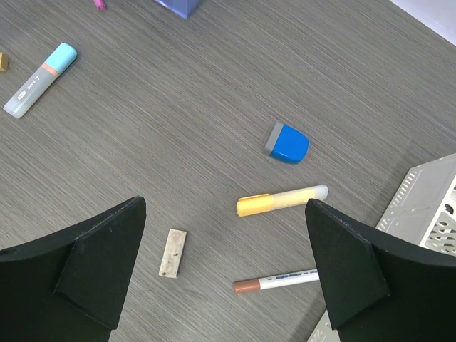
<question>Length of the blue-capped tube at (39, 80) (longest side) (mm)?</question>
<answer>118 mm end to end.</answer>
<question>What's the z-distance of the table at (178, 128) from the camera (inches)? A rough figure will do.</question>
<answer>It's about 15 in away.</answer>
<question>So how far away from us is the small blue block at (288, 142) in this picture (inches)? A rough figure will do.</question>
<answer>Estimated at 14 in.</answer>
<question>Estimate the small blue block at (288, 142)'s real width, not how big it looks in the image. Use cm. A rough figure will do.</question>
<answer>5 cm wide.</answer>
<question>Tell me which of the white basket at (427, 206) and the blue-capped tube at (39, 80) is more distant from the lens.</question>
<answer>That's the blue-capped tube.</answer>
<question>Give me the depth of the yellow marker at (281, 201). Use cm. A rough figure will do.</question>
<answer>It's roughly 34 cm from the lens.</answer>
